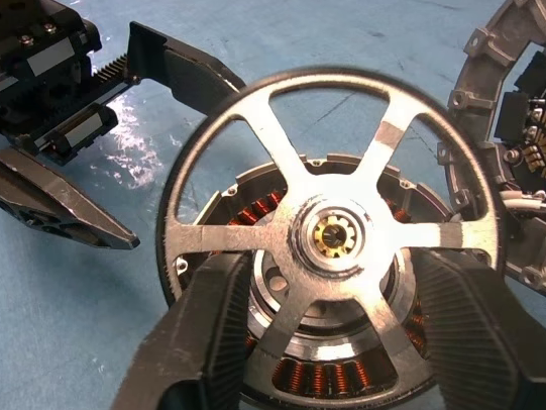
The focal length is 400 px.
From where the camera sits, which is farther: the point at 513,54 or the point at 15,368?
the point at 15,368

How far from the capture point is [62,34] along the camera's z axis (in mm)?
152

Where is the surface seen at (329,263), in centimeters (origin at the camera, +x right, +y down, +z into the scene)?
(1.3, 1.3, 8.8)

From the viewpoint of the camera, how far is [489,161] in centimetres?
11.7

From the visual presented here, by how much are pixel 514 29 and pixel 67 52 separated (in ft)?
0.513

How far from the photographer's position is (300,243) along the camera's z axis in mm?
88

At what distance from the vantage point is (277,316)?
0.090m

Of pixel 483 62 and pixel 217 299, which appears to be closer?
pixel 217 299

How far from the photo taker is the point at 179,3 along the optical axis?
1.208 feet

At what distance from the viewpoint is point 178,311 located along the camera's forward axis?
0.069 m

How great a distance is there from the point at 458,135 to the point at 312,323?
0.218 ft

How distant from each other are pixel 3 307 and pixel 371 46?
26.3 centimetres

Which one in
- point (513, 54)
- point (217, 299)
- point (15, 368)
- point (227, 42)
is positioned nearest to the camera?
point (217, 299)

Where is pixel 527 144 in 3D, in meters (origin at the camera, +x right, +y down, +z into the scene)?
(0.073, -0.017, 0.111)

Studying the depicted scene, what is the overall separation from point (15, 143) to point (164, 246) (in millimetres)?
105

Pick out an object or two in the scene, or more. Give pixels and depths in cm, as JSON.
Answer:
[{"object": "spoked rotor", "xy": [329, 235], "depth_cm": 8.8}]

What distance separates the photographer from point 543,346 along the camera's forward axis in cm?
5.9

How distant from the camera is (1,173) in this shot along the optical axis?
0.133m
